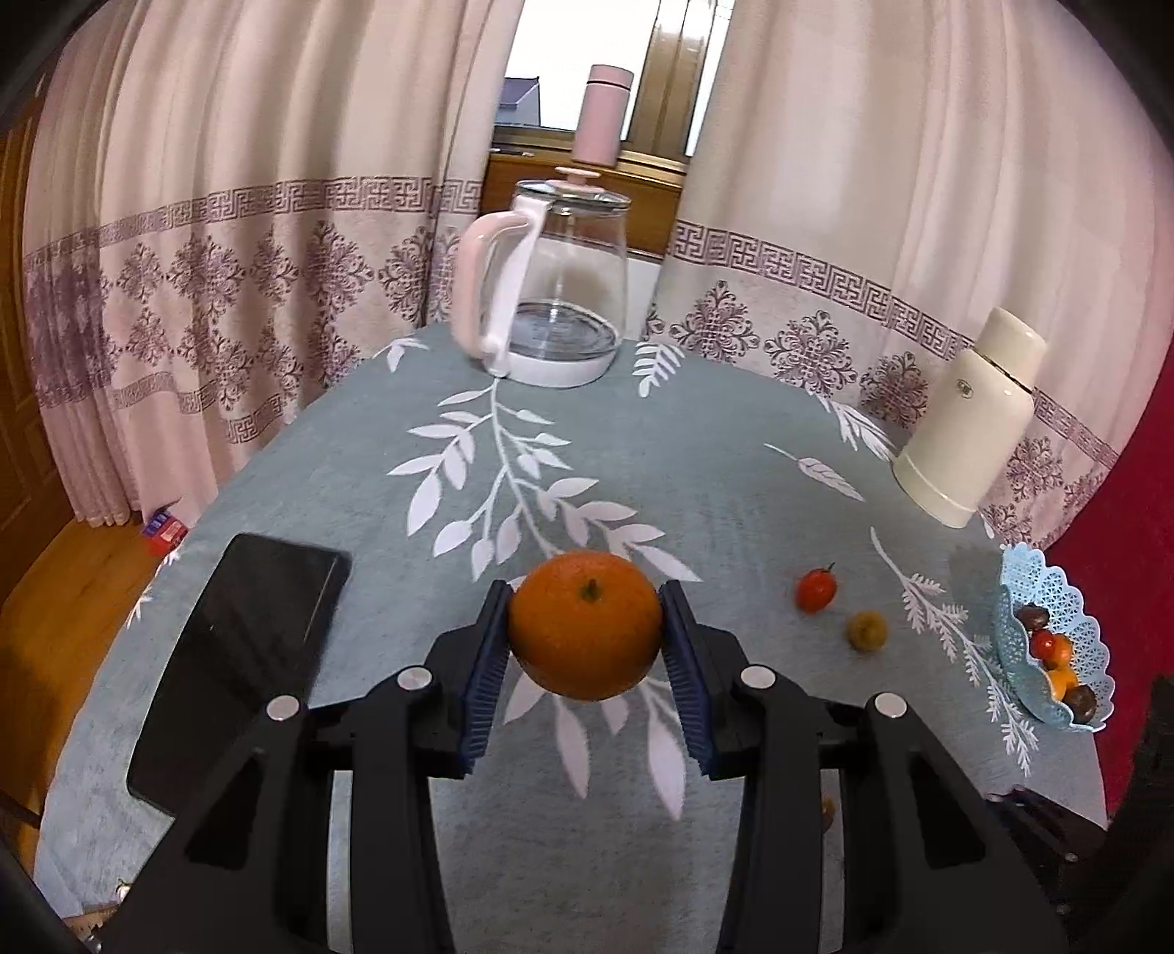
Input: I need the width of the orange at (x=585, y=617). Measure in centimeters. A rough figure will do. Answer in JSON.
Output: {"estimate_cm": 4}
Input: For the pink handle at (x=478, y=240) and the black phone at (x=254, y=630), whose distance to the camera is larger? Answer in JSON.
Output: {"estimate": "pink handle"}
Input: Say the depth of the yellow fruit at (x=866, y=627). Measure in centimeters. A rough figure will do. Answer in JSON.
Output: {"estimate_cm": 24}
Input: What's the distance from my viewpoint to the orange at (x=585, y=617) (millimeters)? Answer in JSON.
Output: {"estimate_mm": 100}
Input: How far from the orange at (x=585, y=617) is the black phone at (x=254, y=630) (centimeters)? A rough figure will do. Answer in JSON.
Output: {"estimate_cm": 18}
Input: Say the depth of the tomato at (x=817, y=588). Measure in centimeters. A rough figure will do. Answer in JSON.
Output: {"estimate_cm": 25}
